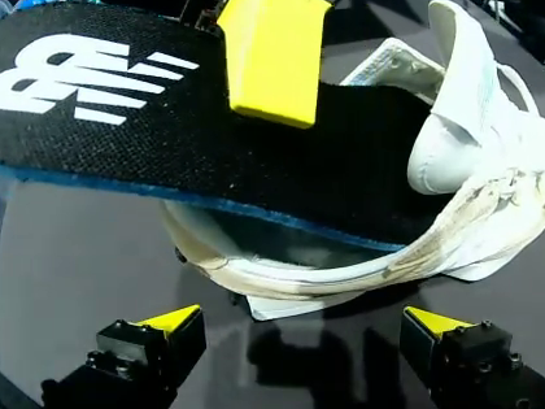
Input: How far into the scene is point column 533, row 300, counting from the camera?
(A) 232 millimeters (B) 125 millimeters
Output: B
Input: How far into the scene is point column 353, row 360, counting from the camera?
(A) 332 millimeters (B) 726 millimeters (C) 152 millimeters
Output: C
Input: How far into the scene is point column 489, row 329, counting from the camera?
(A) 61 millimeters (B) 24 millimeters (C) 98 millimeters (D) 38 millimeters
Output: A
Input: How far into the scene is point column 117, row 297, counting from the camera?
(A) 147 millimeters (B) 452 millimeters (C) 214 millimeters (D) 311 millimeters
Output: C
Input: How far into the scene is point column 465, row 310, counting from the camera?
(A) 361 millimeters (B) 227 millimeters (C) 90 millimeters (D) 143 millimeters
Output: D
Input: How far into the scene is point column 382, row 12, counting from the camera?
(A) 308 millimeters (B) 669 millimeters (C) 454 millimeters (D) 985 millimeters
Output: A
